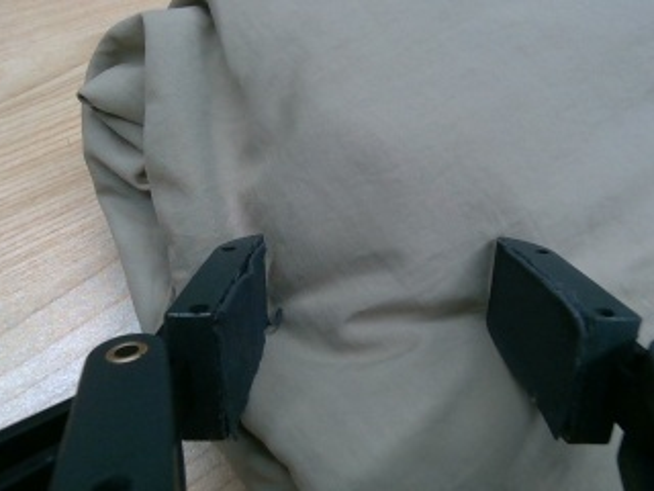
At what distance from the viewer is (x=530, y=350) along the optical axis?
7.8cm

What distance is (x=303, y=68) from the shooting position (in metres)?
0.104

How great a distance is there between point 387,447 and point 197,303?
4.2 centimetres

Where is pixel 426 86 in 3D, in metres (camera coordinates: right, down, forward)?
(0.024, -0.038, 0.106)

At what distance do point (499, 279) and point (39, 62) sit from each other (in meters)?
0.185

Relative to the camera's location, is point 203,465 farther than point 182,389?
Yes

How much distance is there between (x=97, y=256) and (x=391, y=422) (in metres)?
0.099

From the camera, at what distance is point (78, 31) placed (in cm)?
18.4

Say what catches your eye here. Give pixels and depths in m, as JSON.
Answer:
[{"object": "puffed cloth", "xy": [464, 131], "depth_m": 0.102}]

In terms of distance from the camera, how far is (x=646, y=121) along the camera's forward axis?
0.401 ft

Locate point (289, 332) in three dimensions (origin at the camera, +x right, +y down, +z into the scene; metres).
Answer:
(-0.008, 0.018, 0.094)

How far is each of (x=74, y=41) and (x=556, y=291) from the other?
0.650 ft

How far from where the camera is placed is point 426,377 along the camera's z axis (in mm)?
86

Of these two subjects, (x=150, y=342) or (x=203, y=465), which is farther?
(x=203, y=465)

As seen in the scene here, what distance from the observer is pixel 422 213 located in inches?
3.69

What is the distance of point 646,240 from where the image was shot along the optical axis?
102 mm

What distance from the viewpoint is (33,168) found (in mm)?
147
